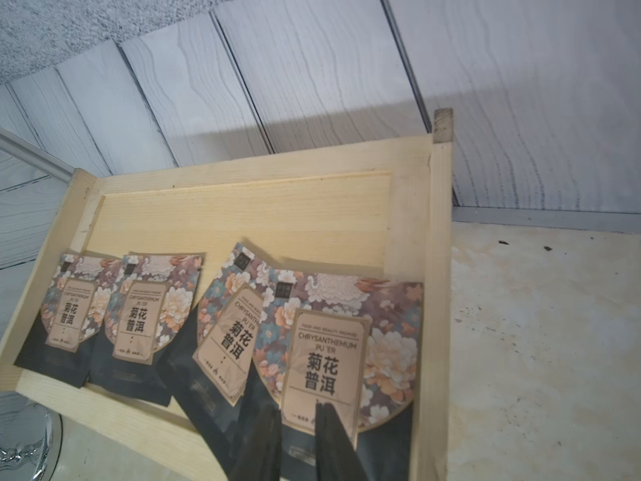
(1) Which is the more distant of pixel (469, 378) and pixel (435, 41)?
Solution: pixel (469, 378)
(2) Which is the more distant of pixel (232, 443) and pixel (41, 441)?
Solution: pixel (41, 441)
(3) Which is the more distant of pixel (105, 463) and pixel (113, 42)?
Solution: pixel (105, 463)
